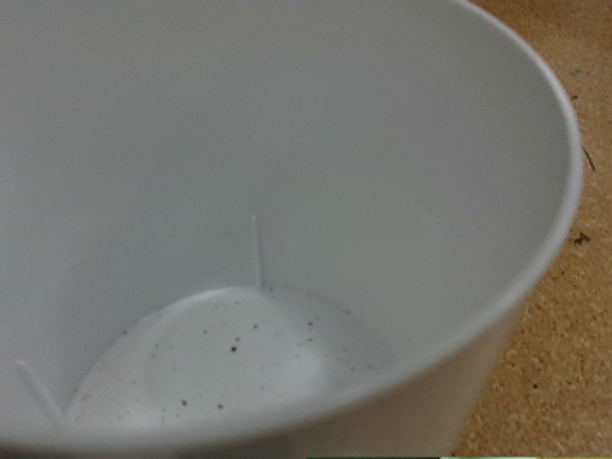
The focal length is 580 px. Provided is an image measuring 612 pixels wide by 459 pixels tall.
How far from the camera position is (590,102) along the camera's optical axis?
13.10 inches

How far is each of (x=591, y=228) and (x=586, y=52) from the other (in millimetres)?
167

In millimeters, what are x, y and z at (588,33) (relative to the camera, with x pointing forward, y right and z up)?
(394, 182, 131)

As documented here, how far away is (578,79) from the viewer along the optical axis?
13.80 inches

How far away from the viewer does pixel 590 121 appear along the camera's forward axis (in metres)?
0.320

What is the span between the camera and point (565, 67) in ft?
1.180

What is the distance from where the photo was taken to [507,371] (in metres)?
0.207

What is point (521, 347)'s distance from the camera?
0.215 m

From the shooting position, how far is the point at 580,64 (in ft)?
1.191

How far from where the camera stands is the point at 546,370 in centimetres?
20.8

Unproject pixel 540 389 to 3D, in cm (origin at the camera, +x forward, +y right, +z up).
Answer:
(20.2, 7.7, -5.5)

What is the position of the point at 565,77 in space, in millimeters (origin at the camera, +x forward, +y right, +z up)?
(351, 149, 90)

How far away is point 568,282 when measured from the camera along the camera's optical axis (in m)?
0.238
